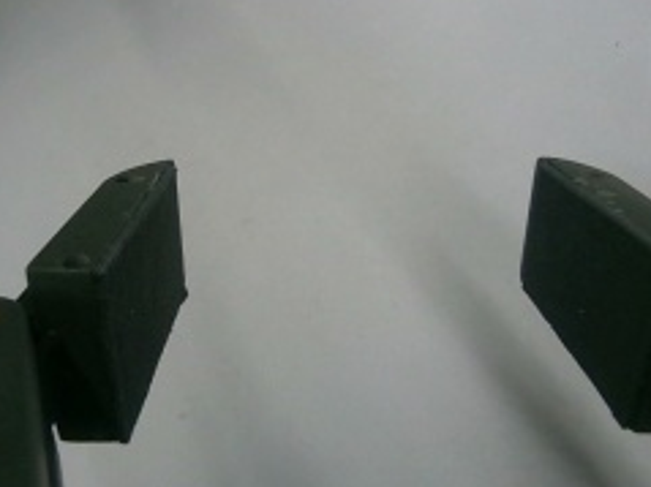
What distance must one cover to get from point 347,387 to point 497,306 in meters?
0.04

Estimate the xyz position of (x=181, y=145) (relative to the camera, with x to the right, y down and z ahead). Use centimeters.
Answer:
(-5.4, -3.7, 21.8)

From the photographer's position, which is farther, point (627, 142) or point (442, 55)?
point (442, 55)

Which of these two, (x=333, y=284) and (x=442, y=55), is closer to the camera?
(x=333, y=284)

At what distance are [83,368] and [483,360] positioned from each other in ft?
0.32

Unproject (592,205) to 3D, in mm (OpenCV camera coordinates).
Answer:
(38, -5, 85)

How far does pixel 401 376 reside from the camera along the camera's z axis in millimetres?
150

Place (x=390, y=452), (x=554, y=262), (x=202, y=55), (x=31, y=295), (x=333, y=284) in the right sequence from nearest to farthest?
1. (x=31, y=295)
2. (x=554, y=262)
3. (x=390, y=452)
4. (x=333, y=284)
5. (x=202, y=55)

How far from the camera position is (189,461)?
16.0 centimetres

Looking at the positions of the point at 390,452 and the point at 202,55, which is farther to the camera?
the point at 202,55

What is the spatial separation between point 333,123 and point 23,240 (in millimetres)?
130

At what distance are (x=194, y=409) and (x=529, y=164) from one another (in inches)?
4.52

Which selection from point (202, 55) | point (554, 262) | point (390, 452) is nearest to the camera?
point (554, 262)

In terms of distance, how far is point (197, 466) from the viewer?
15.9 centimetres

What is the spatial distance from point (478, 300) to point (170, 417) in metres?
0.09

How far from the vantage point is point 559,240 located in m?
0.09

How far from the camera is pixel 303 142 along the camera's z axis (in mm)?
196

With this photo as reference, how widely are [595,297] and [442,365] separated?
67 mm

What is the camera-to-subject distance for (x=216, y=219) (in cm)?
19.5

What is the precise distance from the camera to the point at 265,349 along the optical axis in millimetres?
167

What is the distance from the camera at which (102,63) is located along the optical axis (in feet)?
0.86

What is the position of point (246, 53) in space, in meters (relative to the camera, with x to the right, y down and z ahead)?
(-0.031, -0.074, 0.227)

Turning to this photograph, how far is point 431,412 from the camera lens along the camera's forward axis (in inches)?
5.65
